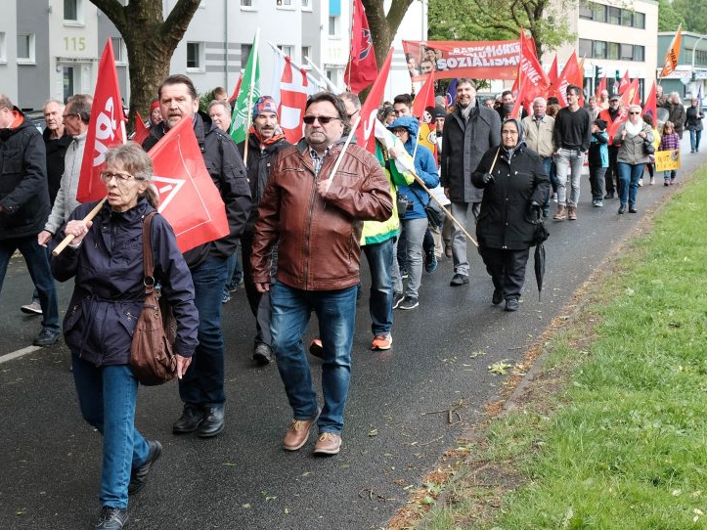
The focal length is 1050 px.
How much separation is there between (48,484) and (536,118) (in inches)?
492

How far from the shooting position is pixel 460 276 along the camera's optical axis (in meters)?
11.2

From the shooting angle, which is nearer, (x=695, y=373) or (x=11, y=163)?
(x=695, y=373)

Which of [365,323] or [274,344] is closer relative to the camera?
[274,344]

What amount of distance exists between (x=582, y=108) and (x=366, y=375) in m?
10.6

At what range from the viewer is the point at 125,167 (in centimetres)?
475

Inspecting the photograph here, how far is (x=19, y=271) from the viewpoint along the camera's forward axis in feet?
40.6

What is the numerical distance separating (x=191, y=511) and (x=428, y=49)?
49.3ft

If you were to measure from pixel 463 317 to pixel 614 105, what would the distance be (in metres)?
13.6

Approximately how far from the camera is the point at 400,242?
10835 mm

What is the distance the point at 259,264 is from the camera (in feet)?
19.4

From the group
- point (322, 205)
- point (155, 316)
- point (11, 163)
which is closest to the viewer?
point (155, 316)

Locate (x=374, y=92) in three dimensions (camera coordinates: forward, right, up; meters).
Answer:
(7.21, 0.14, 1.19)

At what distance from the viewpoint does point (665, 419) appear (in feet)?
19.3

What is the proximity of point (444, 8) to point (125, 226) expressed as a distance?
132 ft

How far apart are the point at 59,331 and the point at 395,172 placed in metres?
3.16

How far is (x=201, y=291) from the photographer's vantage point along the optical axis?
6115 mm

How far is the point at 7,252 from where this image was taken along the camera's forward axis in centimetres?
850

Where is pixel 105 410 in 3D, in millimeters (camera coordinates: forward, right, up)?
(4763, -1129, -660)

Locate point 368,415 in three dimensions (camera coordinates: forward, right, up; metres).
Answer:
(6.55, 0.09, -0.94)

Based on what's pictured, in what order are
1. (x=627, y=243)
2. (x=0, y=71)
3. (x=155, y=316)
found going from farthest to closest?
(x=0, y=71) → (x=627, y=243) → (x=155, y=316)

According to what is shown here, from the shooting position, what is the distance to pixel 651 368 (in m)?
6.95

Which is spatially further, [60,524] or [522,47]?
[522,47]
